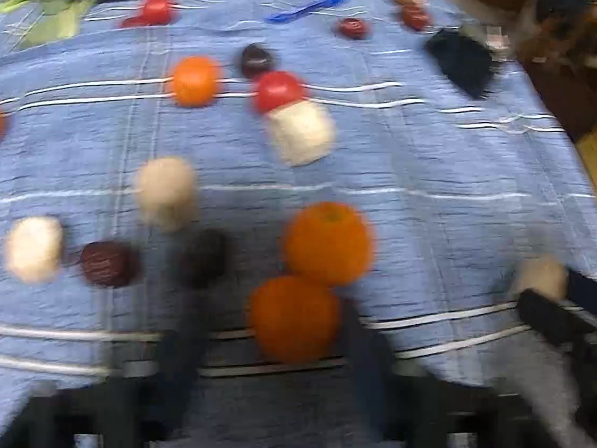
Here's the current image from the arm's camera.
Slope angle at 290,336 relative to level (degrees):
26°
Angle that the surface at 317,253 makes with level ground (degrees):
35°
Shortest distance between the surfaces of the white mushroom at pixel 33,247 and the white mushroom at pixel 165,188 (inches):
1.4 inches
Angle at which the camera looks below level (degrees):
60°
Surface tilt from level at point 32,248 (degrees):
9°
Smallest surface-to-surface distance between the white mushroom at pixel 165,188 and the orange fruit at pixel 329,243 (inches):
1.6 inches
